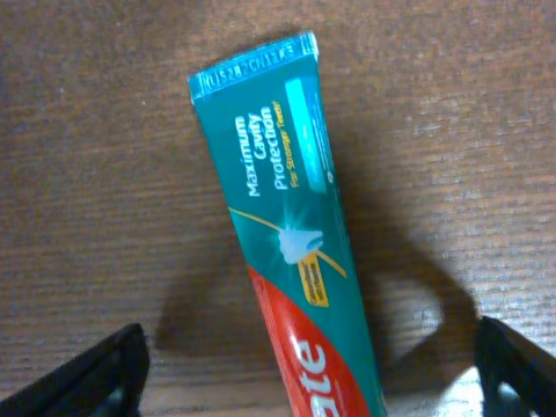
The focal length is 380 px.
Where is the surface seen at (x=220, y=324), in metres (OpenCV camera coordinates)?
(-0.015, 0.031, 0.102)

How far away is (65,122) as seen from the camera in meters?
0.105

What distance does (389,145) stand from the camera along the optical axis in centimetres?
9.7

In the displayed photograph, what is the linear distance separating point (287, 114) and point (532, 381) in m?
0.077

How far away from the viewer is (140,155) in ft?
0.338

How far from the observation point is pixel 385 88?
9.7 centimetres

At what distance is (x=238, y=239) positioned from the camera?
10.1 cm

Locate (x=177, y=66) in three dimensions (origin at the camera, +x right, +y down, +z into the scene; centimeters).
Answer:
(-2.7, -3.8, 10.2)

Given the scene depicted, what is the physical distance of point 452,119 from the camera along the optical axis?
95mm

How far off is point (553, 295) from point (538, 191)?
1.09 inches

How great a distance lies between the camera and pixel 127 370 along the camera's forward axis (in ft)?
0.284

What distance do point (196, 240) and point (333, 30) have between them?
66 mm

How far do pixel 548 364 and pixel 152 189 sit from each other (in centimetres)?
10.0

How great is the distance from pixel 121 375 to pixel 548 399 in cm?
8.5

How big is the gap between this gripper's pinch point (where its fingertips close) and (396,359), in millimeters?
28

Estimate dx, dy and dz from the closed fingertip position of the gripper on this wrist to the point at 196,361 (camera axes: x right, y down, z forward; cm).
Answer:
(-2.7, 0.7, 0.8)

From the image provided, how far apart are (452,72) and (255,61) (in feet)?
0.167

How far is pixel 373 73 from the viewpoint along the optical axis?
9.7 cm

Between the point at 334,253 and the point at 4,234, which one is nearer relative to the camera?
the point at 334,253

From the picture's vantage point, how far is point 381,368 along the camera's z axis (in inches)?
3.89

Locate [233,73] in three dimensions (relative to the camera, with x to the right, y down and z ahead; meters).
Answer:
(-0.011, -0.034, 0.095)

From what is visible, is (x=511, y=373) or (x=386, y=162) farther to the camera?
(x=386, y=162)

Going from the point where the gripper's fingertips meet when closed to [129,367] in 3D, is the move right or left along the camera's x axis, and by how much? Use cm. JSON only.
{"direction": "left", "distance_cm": 3.9}

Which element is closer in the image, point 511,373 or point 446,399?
point 511,373
